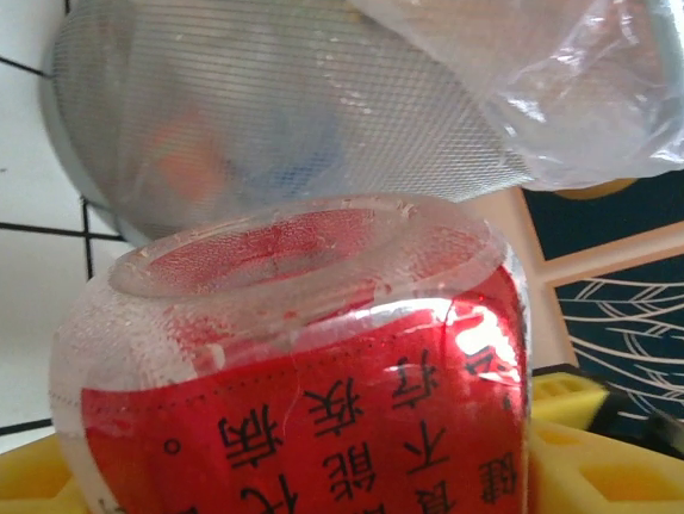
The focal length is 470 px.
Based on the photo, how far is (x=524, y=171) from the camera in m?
0.203

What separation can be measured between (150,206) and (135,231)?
29 mm

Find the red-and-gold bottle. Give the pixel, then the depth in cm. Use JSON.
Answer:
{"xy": [303, 392], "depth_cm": 5.0}

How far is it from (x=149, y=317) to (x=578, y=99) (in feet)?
0.497

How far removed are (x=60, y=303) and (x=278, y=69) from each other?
0.168 metres

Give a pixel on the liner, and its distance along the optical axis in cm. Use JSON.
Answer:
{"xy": [565, 82], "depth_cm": 14.9}

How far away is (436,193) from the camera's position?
235 mm

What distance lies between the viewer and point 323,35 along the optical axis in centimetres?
17.0

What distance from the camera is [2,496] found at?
0.203 feet

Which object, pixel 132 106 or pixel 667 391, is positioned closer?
pixel 132 106

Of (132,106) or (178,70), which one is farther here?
(132,106)

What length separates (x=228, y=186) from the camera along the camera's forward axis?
0.235 meters

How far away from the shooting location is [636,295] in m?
0.677

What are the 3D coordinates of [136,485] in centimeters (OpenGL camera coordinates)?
(-2.2, -2.4, -4.9)

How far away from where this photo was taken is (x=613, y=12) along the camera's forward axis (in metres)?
0.130

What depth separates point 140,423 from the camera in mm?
47

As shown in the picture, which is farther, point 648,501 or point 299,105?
point 299,105

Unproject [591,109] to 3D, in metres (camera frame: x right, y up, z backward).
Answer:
(0.082, 0.048, -0.157)
